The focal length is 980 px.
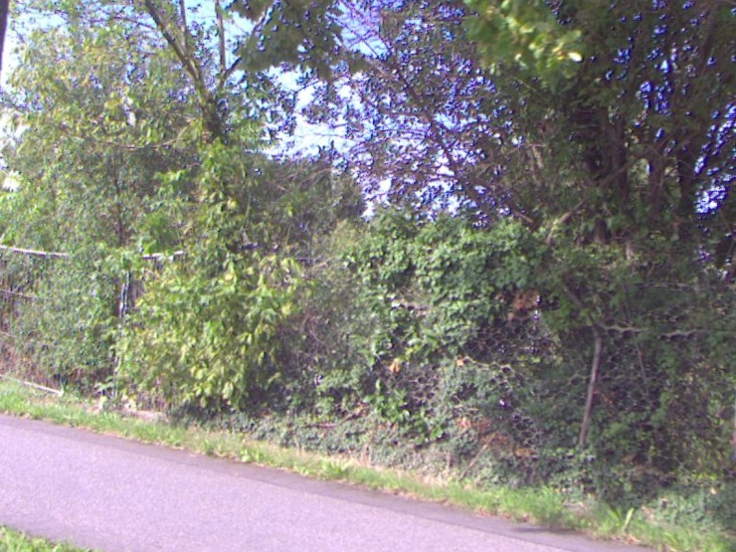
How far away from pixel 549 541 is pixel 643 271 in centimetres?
257

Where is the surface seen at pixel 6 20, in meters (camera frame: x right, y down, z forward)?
(-1.38, -0.93, 3.72)

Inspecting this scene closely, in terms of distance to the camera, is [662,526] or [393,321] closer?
[662,526]

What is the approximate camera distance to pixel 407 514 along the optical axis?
6864mm

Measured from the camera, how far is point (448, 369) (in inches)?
320

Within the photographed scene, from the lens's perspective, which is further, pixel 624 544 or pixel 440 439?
pixel 440 439

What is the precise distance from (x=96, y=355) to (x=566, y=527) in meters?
7.14

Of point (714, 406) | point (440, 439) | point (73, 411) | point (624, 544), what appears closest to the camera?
point (624, 544)

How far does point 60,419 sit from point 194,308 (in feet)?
6.56

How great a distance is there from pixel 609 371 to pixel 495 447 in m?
1.06

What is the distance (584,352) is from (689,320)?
0.82m

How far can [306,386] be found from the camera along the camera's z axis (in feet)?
29.0

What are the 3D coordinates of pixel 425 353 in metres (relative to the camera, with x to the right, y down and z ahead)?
(0.47, 0.63, 8.19)

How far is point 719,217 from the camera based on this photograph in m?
8.18

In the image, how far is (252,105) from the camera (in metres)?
9.21

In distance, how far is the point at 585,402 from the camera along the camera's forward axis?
26.3 ft

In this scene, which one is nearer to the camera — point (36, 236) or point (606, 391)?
point (606, 391)

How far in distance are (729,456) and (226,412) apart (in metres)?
4.36

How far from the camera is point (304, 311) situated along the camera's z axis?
30.4 feet

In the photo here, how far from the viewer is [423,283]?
330 inches

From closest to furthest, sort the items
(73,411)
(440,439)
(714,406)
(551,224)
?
(714,406), (440,439), (551,224), (73,411)

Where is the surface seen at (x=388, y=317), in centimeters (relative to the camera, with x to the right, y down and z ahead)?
(16, 35, 838)

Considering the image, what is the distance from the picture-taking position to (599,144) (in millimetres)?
8321
